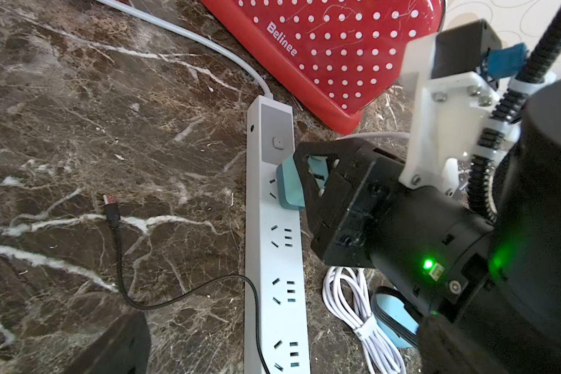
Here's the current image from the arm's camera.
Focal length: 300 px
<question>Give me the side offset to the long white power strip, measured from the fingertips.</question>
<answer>0.6 centimetres to the left</answer>
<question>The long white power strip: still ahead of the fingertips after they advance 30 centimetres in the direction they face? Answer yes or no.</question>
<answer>no</answer>
